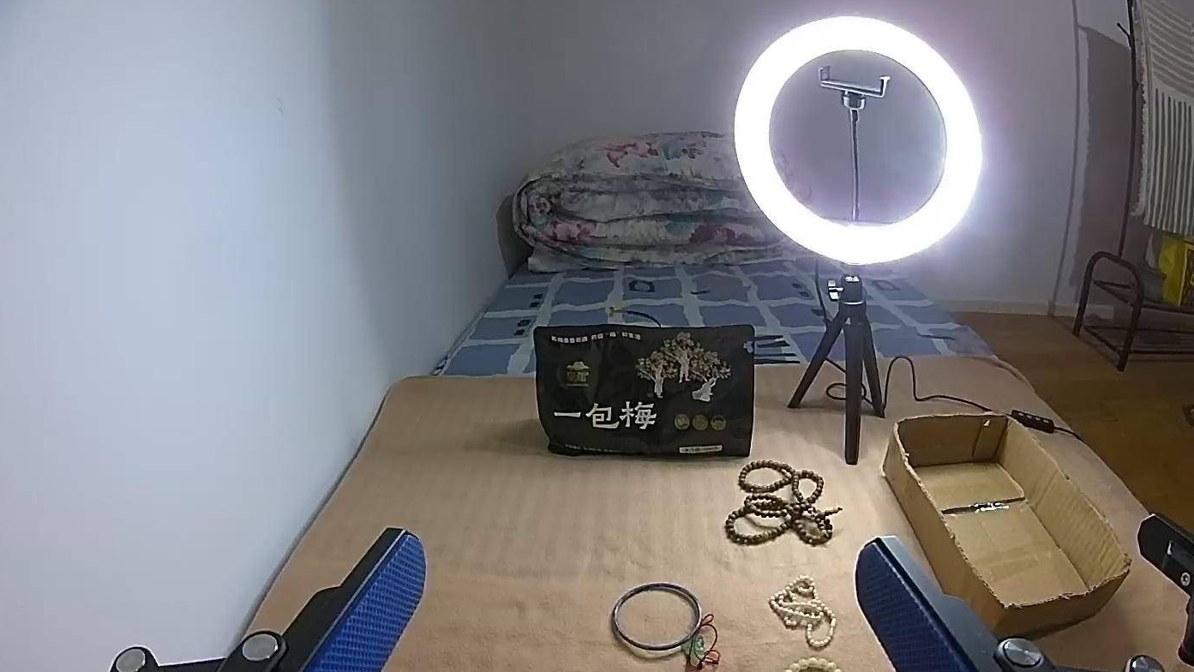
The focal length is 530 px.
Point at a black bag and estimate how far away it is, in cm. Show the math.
Pixel: (616, 390)
Edge pixels: (537, 390), (753, 390)
Size in pixels = 753 - 537 = 216 px
Actual size: about 23.5 cm
Distance = focal length * actual size / size in pixels = 530 * 23.5 / 216 = 57.7 cm
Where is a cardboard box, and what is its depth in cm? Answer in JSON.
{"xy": [1007, 529], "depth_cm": 42.2}
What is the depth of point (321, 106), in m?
0.497
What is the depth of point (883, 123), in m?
1.521
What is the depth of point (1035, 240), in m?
1.677
